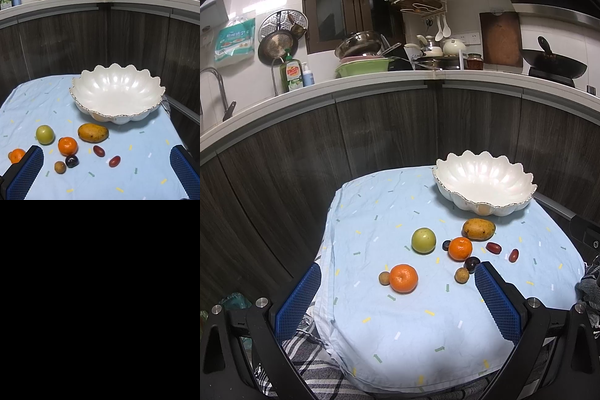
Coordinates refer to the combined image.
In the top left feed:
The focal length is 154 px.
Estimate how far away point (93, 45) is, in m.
0.78
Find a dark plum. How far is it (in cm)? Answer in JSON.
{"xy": [71, 161], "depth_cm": 30.4}
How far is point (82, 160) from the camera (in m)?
0.33
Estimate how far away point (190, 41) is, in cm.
42.0
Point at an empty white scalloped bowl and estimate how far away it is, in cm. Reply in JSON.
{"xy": [117, 92], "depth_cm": 54.0}
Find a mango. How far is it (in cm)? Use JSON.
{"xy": [93, 132], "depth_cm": 35.8}
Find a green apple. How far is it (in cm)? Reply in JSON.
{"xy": [45, 134], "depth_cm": 34.6}
